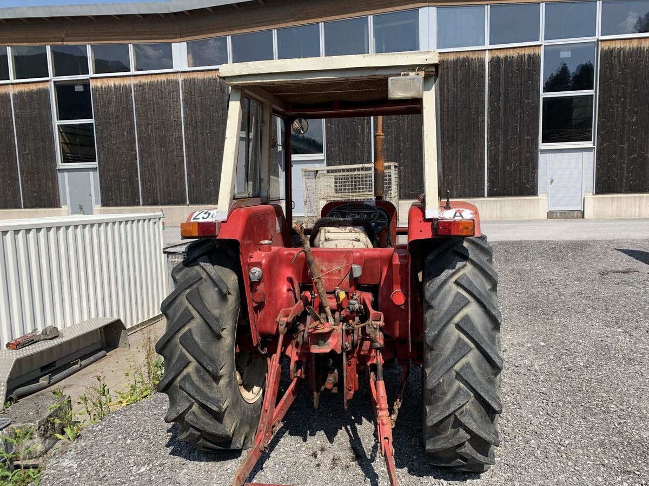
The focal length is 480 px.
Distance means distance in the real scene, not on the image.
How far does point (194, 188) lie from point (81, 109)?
5.59m

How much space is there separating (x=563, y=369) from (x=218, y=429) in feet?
11.4

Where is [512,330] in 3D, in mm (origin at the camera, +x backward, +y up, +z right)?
(-5957, -1084, 2338)

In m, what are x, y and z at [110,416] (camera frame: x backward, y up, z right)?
(-3.93, -1.42, -1.75)

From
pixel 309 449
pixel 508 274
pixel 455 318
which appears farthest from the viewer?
pixel 508 274

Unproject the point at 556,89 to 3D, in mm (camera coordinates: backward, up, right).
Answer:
(-15914, 5082, 7699)

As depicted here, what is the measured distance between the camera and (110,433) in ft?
12.0

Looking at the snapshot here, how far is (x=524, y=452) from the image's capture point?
322 cm

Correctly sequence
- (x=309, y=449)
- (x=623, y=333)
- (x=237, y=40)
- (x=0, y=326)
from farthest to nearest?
(x=237, y=40) → (x=623, y=333) → (x=0, y=326) → (x=309, y=449)

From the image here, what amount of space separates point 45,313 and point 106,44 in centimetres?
1634

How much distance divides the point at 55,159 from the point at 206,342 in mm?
19627

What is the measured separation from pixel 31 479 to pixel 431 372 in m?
2.68

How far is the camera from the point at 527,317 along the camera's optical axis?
21.2 ft

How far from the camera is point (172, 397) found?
118 inches

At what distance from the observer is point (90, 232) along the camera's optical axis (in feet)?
19.2

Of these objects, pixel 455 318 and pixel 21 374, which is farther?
pixel 21 374

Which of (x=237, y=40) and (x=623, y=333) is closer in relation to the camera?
(x=623, y=333)

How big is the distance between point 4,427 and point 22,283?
2.20 m

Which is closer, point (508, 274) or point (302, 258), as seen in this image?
point (302, 258)

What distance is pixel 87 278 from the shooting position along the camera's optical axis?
19.0ft

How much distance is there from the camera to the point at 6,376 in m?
4.28

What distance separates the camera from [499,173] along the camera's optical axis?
16391 mm

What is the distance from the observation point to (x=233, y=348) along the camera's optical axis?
3.05 meters
